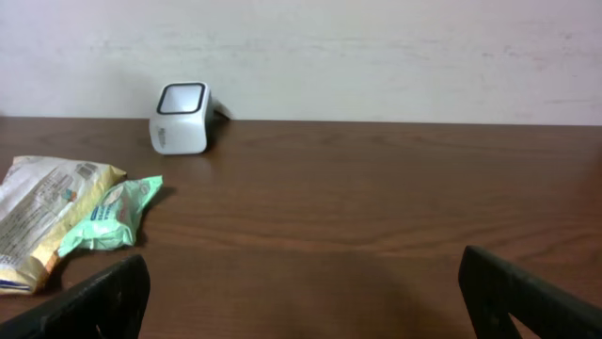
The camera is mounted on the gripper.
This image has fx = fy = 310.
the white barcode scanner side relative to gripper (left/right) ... left
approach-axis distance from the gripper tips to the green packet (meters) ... 0.178
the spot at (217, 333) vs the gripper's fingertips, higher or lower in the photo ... lower
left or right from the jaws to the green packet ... left
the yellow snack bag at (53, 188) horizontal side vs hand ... left
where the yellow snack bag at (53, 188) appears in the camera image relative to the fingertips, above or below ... above
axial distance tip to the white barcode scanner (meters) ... 0.383
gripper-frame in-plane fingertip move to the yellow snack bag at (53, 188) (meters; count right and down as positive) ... (-0.269, 0.086)
